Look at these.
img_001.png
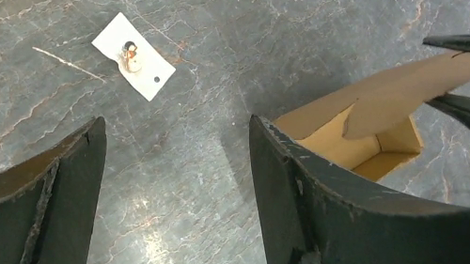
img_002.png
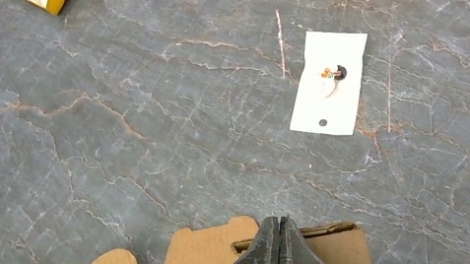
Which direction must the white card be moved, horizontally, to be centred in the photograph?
Left

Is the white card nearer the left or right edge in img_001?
Left

